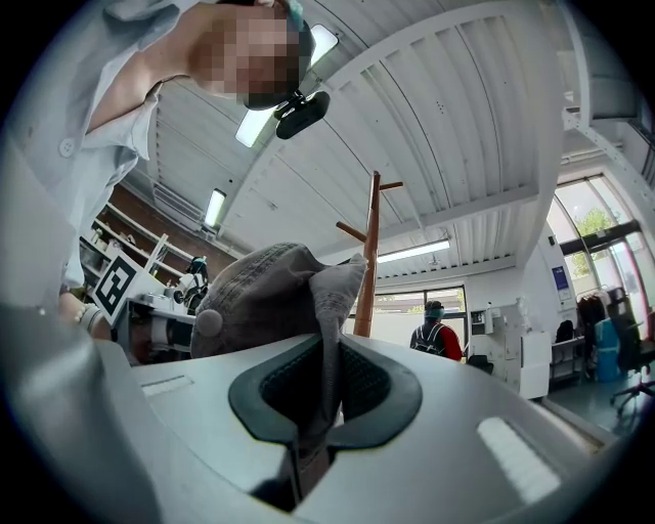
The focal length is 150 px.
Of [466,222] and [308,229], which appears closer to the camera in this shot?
[466,222]

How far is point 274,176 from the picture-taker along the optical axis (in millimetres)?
1949

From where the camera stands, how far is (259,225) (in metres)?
3.030

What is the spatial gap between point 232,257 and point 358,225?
11.649 ft

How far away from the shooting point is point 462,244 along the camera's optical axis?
7.506 feet

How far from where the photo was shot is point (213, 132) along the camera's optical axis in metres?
1.384

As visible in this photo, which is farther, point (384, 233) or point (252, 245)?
point (252, 245)

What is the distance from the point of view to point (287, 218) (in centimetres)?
269.4

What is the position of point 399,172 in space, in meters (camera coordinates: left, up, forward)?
(-0.830, 1.015, 1.571)

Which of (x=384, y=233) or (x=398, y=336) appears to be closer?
(x=384, y=233)

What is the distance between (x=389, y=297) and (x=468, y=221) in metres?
2.752

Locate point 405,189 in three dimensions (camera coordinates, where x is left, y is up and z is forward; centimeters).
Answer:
(-91.7, 82.5, 163.1)

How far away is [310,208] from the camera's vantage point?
2378 millimetres

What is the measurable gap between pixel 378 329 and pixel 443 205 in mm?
3299

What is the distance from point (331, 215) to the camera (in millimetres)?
2437

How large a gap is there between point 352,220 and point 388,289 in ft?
8.234

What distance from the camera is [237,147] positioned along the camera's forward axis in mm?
1595

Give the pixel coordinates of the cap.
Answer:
(265, 297)
